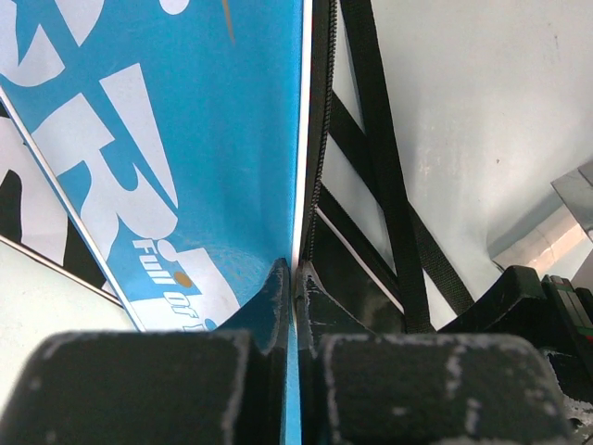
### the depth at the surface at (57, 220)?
24.7 centimeters

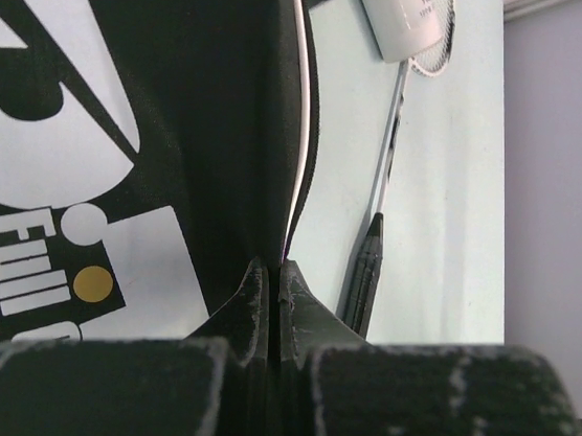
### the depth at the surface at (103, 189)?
22.8 centimeters

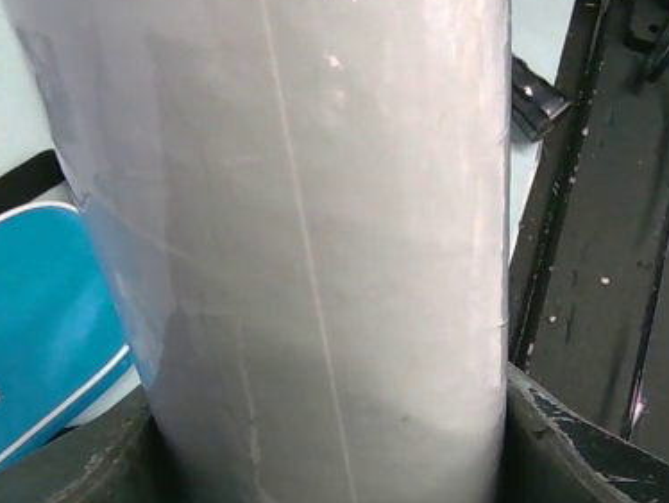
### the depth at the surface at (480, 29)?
8.2 centimeters

